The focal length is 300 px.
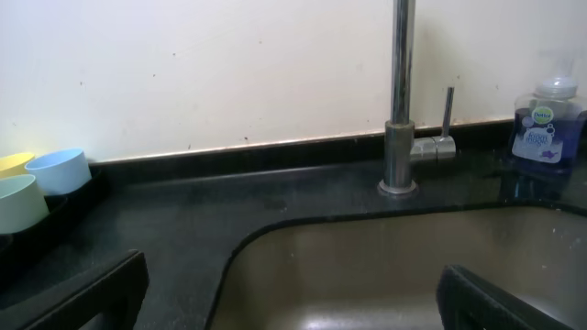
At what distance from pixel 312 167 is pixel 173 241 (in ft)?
0.756

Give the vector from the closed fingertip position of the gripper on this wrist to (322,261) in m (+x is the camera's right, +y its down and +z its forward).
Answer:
(0.037, 0.092, 0.293)

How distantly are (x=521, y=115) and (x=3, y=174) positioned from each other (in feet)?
2.403

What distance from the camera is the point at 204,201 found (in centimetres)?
43.6

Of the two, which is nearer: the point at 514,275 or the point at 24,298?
the point at 24,298

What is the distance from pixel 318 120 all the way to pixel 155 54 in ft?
0.855

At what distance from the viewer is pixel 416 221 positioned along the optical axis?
36.7 centimetres

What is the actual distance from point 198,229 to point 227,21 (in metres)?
0.288

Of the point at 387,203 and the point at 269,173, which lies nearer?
the point at 387,203

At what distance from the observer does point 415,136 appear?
467 millimetres

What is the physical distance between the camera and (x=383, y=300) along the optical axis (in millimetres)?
411

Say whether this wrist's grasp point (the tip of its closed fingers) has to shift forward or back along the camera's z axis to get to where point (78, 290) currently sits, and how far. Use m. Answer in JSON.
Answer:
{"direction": "back", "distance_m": 0.029}

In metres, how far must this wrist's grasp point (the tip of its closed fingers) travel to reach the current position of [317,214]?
0.281

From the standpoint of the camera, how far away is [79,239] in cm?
39.4

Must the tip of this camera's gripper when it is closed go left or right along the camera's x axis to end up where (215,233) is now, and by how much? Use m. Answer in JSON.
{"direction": "left", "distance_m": 0.096}

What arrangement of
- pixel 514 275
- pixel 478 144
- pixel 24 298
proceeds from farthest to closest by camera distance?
pixel 478 144
pixel 514 275
pixel 24 298

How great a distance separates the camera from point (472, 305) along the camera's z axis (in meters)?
0.078

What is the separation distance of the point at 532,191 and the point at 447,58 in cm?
21.6

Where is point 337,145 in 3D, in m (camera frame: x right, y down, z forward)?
(0.068, -0.038, 0.470)

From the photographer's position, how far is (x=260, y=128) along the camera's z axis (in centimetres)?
47.8

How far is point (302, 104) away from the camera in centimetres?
46.3

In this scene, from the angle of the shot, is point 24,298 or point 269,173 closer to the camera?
point 24,298

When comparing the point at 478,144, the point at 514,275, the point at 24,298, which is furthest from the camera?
the point at 478,144

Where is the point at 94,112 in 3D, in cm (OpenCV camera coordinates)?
(-31.5, -9.0, 46.9)

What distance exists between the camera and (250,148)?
0.478 m

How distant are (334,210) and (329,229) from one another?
2.5cm

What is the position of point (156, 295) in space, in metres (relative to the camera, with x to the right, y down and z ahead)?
(-0.137, 0.126, 0.297)
